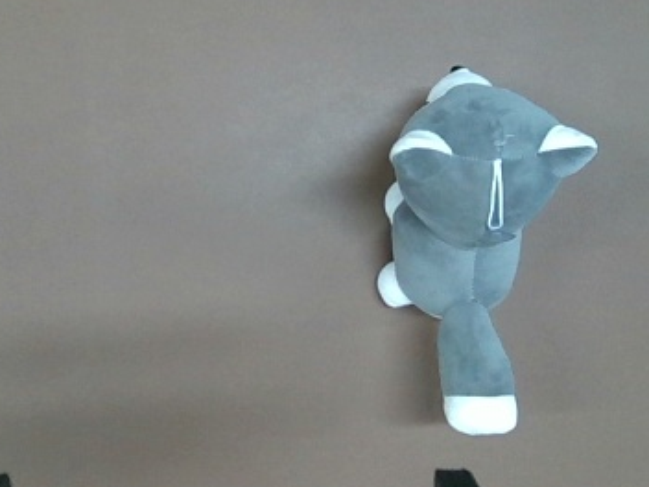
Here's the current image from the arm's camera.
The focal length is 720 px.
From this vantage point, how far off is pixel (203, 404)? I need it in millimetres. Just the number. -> 630
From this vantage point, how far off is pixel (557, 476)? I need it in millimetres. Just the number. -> 659
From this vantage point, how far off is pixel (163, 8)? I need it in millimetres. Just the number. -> 609
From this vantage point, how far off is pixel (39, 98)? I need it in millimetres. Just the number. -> 604
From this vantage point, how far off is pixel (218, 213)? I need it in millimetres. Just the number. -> 622
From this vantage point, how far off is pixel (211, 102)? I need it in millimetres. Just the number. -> 617
